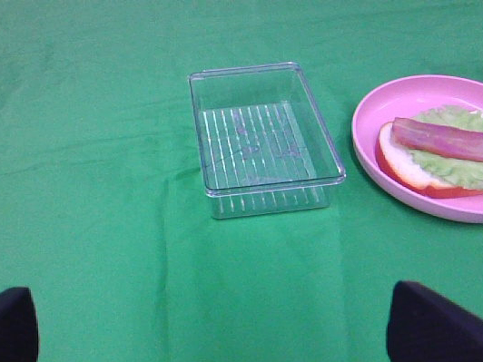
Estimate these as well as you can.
The bread slice at (393, 158) lies to the gripper's right.
The bread slice at (393, 158) lies ahead of the gripper tips, along the gripper axis, by 342 millimeters.
